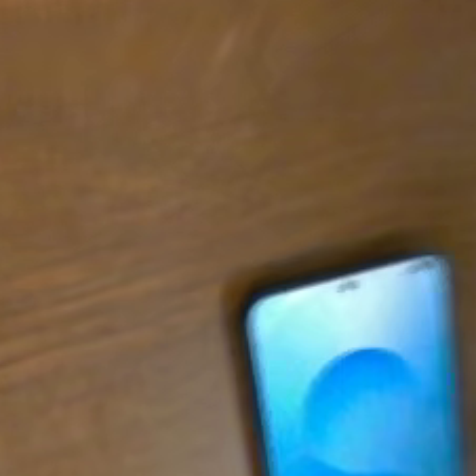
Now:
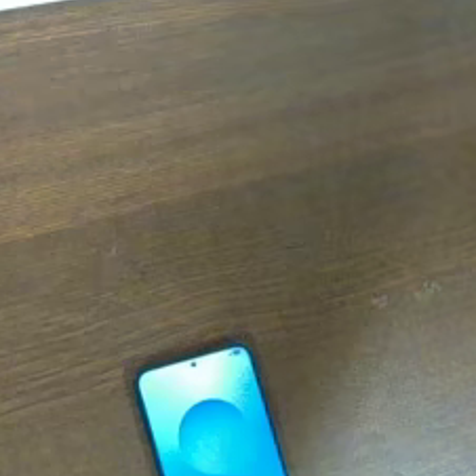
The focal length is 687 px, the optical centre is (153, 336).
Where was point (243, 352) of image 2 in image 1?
[431, 265]
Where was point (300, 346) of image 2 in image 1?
out of view
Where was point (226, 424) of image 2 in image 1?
[381, 390]
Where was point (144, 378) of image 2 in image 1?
[258, 309]
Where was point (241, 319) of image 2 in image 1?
[433, 201]
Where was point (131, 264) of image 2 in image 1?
[257, 79]
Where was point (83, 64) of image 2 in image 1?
out of view
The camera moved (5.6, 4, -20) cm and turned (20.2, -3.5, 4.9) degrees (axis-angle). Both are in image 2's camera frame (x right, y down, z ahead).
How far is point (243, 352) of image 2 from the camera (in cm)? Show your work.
In image 1: (431, 265)
Lens distortion: small
Without the rotation = (431, 265) rotated by (-20.2, 3.5, -4.9) degrees = (491, 485)
Shift in x = 491 - 243 = 248 px
Pixels from centre = 491 - 153 = 338 px
Depth = (focal length * move right - pixels from centre * move ahead) / shift = (687 * 5.6 - 338 * (-20)) / 248 = (3847.2 - (-6760)) / 248 = 10607.2 / 248 = 42.8 cm
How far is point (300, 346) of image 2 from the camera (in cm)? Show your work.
In image 1: out of view, so can't triangulate
Estimated depth ~ 44.6 cm
